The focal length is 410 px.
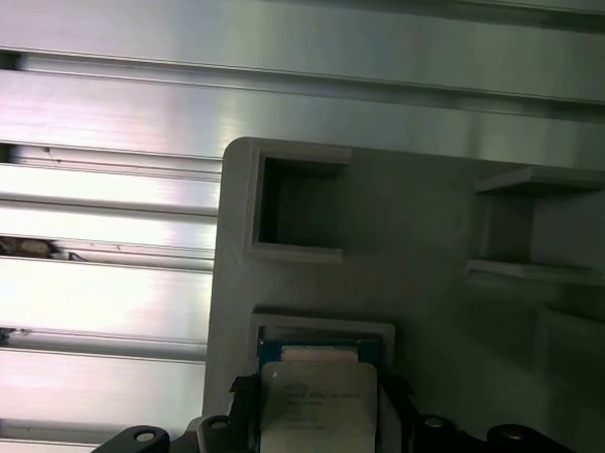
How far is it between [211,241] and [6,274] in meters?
0.090

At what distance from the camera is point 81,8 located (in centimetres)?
17.3

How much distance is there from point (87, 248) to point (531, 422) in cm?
21.0

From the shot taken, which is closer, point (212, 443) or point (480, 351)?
point (212, 443)

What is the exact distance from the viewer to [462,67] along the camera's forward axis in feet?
0.595

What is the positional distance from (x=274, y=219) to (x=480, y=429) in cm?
12.9

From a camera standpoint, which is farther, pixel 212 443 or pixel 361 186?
pixel 361 186

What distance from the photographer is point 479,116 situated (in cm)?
18.1

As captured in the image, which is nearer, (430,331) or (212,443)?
(212,443)

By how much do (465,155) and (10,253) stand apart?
0.205 m

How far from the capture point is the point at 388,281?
6.84 inches

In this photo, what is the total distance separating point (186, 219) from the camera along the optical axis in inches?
6.94

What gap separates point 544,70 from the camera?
0.183 meters

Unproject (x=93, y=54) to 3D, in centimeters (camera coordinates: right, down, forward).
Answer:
(-9.0, -7.4, 17.3)

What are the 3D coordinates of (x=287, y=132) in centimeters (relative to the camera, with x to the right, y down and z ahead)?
(-0.7, -4.0, 17.7)

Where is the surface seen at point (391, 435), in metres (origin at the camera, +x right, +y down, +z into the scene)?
(0.027, 0.064, 0.122)

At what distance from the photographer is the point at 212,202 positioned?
177 mm

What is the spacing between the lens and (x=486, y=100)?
183mm

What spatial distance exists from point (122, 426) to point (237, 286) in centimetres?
8.3

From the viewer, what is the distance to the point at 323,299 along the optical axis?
172mm

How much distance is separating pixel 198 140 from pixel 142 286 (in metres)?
0.068
